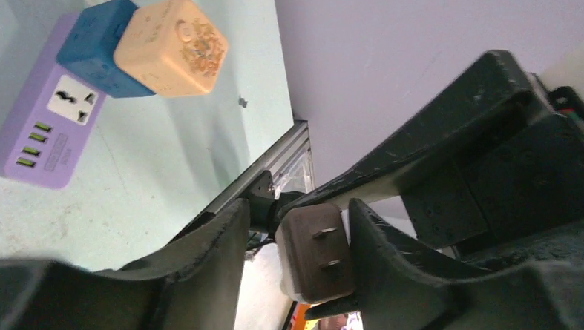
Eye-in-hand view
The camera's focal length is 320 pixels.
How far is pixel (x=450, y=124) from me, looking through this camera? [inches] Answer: 5.1 inches
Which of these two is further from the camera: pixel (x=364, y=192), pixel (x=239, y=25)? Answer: Pixel (x=239, y=25)
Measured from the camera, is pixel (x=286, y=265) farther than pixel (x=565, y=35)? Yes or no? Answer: No
